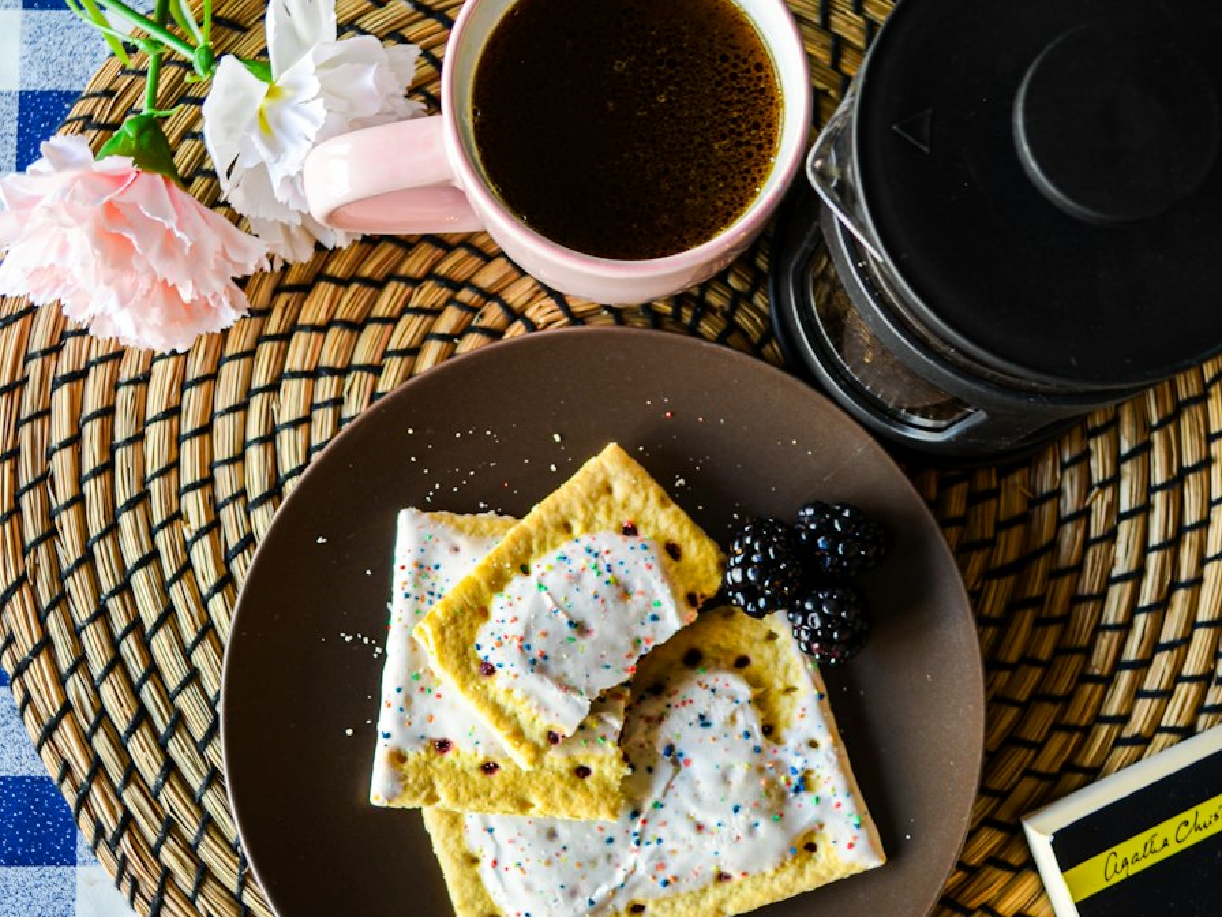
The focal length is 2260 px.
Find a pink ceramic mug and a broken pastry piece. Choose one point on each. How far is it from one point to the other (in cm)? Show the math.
Pink ceramic mug: pixel (450, 154), depth ≈ 54.5 cm
Broken pastry piece: pixel (674, 820), depth ≈ 58.9 cm
Gap in the image plane ≈ 17.8 cm
Depth gap = 58.9 − 54.5 = 4.4 cm
Total distance = √(gap in the image plane² + depth gap²) = √(17.8² + 4.4²) = 18.3 cm
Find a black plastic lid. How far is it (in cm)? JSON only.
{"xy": [1089, 149], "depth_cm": 47.7}
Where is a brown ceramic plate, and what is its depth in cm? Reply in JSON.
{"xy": [390, 857], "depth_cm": 59.1}
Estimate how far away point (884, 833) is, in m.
0.589
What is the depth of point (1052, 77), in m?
0.482
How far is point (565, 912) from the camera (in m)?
0.578
